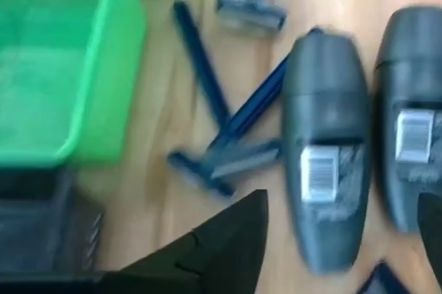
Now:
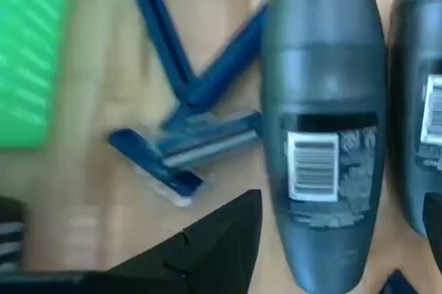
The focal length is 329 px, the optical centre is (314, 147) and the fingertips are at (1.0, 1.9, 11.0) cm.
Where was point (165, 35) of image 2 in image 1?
[211, 84]
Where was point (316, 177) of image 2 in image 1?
[321, 184]
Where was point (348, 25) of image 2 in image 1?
[343, 78]
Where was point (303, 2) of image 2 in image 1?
[313, 62]
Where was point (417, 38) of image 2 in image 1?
[391, 87]
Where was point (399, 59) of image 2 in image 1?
[379, 101]
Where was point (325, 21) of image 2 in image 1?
[327, 75]
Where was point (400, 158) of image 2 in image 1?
[381, 172]
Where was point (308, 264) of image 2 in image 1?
[316, 250]
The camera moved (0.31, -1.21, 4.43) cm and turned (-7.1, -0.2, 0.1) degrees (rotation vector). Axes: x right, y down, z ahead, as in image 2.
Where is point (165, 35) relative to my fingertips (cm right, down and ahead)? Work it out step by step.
Same point in image 1: (211, 84)
Lens distortion: small
With the camera's turn undone = (211, 84) rotated by (7.1, 0.2, -0.1) degrees = (209, 41)
Disparity in x = 209 − 165 = 44 px
Pixels from centre = 209 − 314 = -105 px
Depth = (focal length × move right − pixels from centre × move ahead) / disparity = (329 × 0.31 − (-105) × 4.43) / 44 = (101.99 − (-465.15)) / 44 = 567.14 / 44 = 12.9 cm
Right of the camera = (x − centre x) × depth / focal length = (165 − 314) × 12.9 / 329 = -5.8 cm
Down from the camera = (y − centre y) × depth / focal length = (35 − 147) × 12.9 / 329 = -4.4 cm
Offset = (right, down, depth) − fingertips = (-5.8, -4.4, 12.9) − (1.0, 1.9, 11.0) = (-6.8, -6.3, 1.9) cm
Between the fingers? no
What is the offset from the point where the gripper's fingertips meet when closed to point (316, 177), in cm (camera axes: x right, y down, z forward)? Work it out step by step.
Same point in image 1: (321, 184)
Lens distortion: small
With the camera's turn undone = (321, 184) rotated by (7.1, 0.2, -0.1) degrees = (322, 143)
Disparity in y = 143 − 177 = -34 px
Pixels from centre = 143 − 147 = -4 px
Depth = (focal length × move down − pixels from centre × move ahead) / disparity = (329 × (-1.21) − (-4) × 4.43) / (-34) = (-398.09 − (-17.72)) / (-34) = -380.37 / (-34) = 11.2 cm
Right of the camera = (x − centre x) × depth / focal length = (316 − 314) × 11.2 / 329 = 0.1 cm
Down from the camera = (y − centre y) × depth / focal length = (177 − 147) × 11.2 / 329 = 1.0 cm
Offset = (right, down, depth) − fingertips = (0.1, 1.0, 11.2) − (1.0, 1.9, 11.0) = (-0.9, -0.9, 0.2) cm
Between the fingers? maybe
